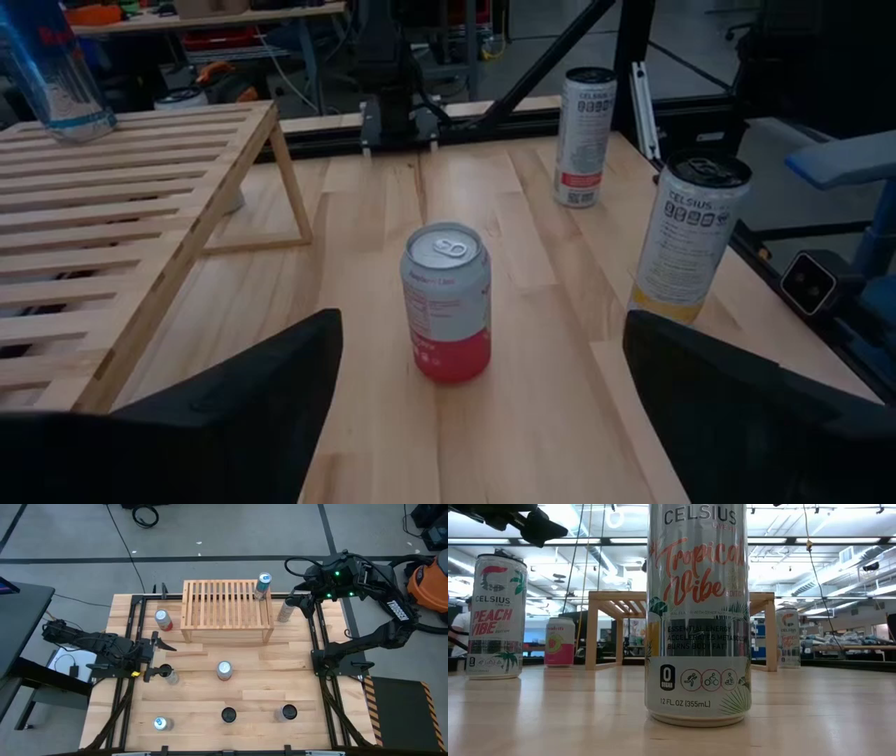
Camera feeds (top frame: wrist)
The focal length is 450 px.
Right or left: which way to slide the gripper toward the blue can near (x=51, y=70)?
Left for the blue can near (x=51, y=70).
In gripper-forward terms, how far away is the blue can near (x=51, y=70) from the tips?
The blue can near (x=51, y=70): 11.5 inches.
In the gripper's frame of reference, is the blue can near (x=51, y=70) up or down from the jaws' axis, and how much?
The blue can near (x=51, y=70) is 2.9 inches up.
